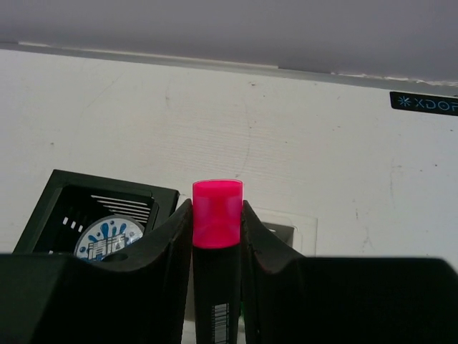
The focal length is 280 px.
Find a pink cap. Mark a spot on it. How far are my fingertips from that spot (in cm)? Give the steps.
Where the fingertips would meet: pixel (217, 207), depth ≈ 14.9 cm
Pink cap: pixel (217, 198), depth ≈ 13.2 cm
Forward = object depth - fingertip depth = 13.2 - 14.9 = -1.7 cm
Right of the fingertips ≈ 0.1 cm
Down from the fingertips ≈ -0.6 cm
Total distance = √(forward² + right² + down²) = √((-1.7)² + 0.1² + (-0.6)²) = 1.8 cm
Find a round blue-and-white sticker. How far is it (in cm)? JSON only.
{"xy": [113, 232], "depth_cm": 24.1}
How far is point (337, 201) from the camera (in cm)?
34.9
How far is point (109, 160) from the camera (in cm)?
38.1
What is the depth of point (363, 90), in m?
0.42
